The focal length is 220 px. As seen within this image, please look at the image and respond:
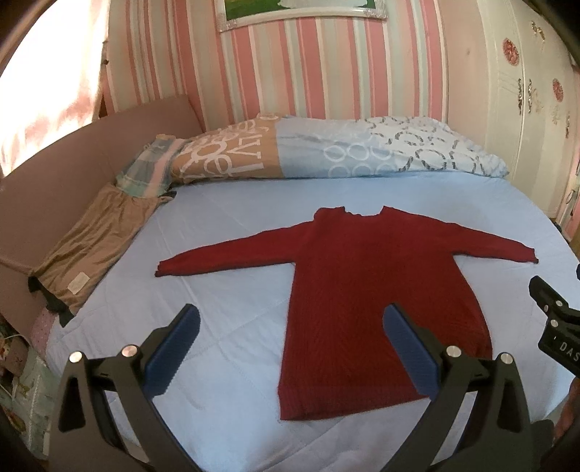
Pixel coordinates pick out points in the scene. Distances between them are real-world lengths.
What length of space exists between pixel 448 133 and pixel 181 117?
192.8cm

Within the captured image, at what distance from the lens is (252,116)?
1664 mm

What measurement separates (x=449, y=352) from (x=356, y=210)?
2.155 feet

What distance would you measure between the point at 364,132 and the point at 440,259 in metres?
0.77

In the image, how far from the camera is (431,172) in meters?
0.82

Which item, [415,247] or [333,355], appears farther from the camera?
[415,247]

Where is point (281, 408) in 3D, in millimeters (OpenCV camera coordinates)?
(-14, 255, 266)

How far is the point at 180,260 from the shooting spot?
1.867ft

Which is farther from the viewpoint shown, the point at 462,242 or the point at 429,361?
the point at 462,242

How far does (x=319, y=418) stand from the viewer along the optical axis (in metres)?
0.25

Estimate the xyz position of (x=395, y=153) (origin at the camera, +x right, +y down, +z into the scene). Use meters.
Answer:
(0.448, -0.361, 0.826)

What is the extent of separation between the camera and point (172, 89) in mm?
1424

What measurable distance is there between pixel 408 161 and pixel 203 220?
859mm

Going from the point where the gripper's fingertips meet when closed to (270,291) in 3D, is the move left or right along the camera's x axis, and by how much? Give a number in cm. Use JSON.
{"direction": "left", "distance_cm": 4.3}

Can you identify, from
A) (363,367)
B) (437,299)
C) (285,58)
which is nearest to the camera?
(363,367)

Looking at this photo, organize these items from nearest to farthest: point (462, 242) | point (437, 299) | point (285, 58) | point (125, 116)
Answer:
point (437, 299)
point (462, 242)
point (125, 116)
point (285, 58)

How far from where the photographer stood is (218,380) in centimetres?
31.3

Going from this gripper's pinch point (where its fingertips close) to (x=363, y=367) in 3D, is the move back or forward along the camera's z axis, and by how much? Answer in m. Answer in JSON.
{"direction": "forward", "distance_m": 0.171}

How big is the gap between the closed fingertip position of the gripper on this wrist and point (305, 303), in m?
0.30

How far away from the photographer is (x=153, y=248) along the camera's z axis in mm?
645

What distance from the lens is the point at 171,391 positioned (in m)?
0.29

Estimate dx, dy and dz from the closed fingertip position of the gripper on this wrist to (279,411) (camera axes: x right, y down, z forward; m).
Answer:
(-0.016, 0.230, 0.137)

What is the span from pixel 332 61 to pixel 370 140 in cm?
100.7

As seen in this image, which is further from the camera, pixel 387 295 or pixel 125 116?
pixel 125 116

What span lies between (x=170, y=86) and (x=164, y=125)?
1.749 ft

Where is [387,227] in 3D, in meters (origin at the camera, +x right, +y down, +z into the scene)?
(0.272, -0.031, 0.583)

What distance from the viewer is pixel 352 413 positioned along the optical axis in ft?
0.82
